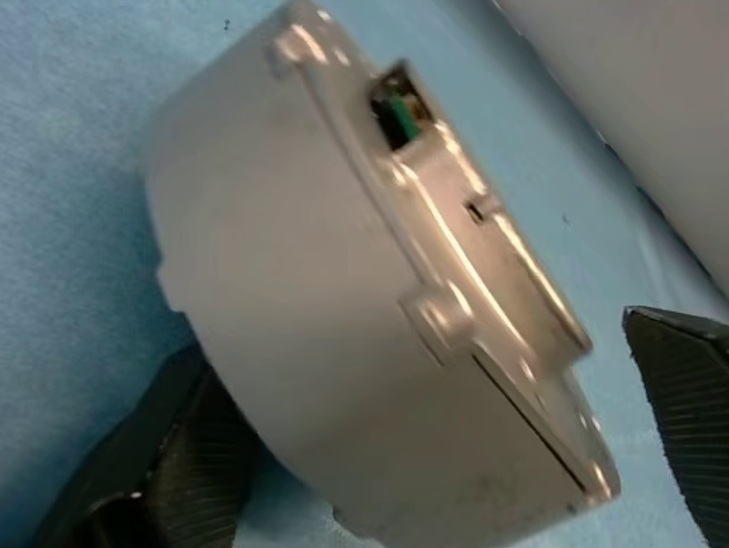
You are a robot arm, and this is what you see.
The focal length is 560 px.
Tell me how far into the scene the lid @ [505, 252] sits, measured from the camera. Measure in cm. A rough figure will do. 8 cm or so.
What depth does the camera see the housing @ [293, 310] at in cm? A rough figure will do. I'd estimate 7 cm.
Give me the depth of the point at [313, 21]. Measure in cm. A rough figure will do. The point at [313, 21] sits about 7 cm away.
